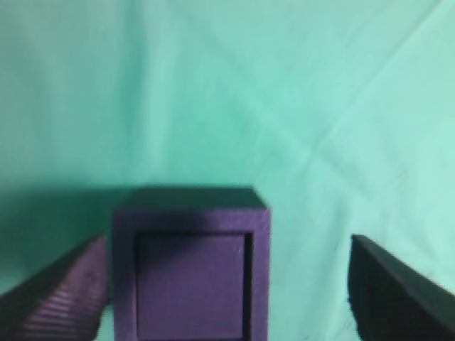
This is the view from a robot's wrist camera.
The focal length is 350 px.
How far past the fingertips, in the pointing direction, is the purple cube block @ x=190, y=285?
37 mm
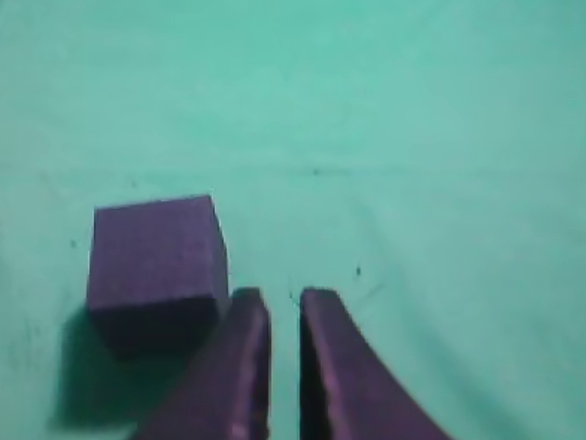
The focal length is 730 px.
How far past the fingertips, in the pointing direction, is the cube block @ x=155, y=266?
170 mm
